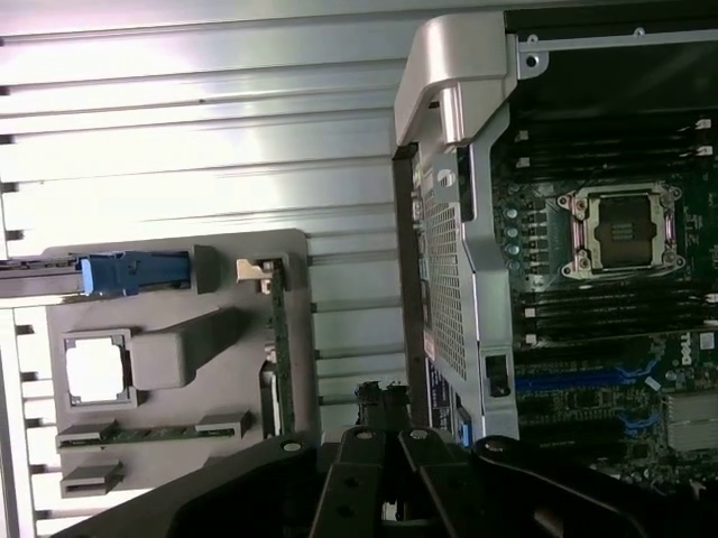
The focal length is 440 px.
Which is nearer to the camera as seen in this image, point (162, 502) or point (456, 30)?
point (162, 502)

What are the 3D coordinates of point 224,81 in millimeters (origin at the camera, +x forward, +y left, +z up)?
(366, 111, 161)

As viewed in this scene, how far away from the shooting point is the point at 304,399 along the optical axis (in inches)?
14.63

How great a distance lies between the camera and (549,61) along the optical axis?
20.5 cm

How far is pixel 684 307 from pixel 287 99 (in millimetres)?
368

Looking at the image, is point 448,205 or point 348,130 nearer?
point 448,205

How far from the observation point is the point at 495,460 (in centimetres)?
9.9

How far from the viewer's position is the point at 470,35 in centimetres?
20.1

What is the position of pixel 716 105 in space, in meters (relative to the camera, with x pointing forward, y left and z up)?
(0.336, -0.275, 0.130)

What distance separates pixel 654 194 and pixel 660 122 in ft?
0.189

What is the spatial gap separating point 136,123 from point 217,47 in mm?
93

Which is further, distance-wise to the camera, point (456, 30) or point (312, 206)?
point (312, 206)

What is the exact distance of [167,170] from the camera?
36.8 cm

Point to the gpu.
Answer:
(279, 358)

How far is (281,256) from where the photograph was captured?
0.326 m

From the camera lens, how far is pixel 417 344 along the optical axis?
14.11 inches

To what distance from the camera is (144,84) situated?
1.202ft

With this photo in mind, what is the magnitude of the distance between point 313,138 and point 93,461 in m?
0.327
